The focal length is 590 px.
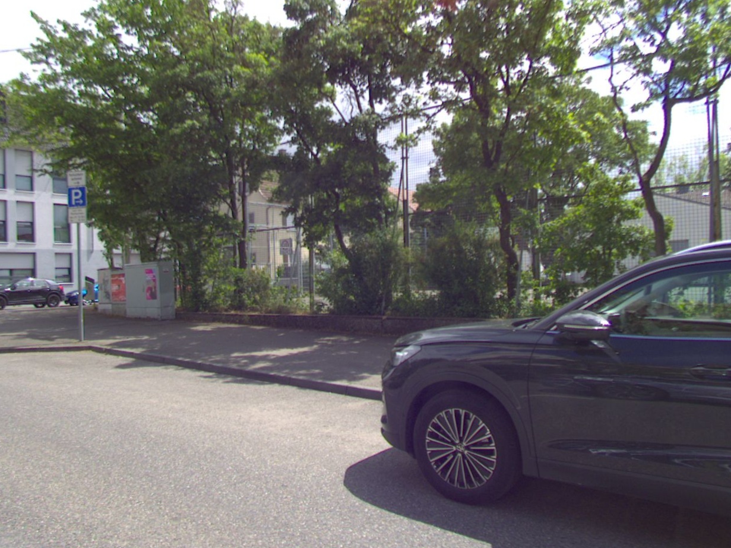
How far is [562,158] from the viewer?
9.75m

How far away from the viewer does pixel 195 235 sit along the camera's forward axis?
1569 cm

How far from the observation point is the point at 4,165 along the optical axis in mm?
31572

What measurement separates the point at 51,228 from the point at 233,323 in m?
24.2

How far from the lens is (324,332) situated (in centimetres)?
1277

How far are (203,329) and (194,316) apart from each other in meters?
1.53

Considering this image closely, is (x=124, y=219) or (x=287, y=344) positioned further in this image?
(x=124, y=219)

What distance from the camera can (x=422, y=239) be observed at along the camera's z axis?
12.7m

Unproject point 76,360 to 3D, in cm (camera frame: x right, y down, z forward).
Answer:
(-519, 152, 1038)

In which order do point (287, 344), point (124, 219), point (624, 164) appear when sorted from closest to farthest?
point (624, 164) < point (287, 344) < point (124, 219)

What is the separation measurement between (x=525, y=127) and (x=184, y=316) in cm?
1007

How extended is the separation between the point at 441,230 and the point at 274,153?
5.94 m

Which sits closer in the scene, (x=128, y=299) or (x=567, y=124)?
(x=567, y=124)

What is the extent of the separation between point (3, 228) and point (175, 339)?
2512 cm

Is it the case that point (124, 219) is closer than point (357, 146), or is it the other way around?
point (357, 146)

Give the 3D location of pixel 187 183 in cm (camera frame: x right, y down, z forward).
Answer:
(-423, -209, 1381)

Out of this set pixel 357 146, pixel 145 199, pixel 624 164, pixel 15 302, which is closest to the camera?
pixel 624 164

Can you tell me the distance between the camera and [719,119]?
31.0 feet

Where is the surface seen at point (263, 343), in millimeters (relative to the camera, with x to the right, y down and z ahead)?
(-2018, 1333, 11611)

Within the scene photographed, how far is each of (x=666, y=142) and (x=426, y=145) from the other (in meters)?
4.84

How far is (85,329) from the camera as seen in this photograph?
14411 mm

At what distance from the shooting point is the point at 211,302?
1562 cm

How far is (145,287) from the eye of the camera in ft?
52.5
